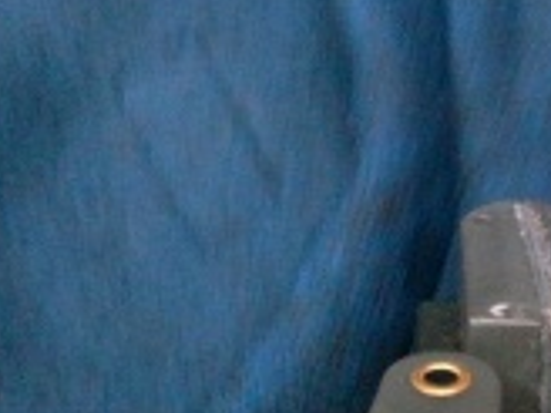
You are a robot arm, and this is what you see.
[request] Of pixel 166,78 and pixel 394,193, is the latter farther from the camera?
[reply] no
[request] Order pixel 240,48 and pixel 250,404 by distance to the camera: which is closest?
[reply] pixel 250,404
[request] Which is closest to the camera between pixel 287,320 and pixel 15,65?
[reply] pixel 287,320
[request] Pixel 310,82 closer than 19 cm to the lens?
[reply] yes
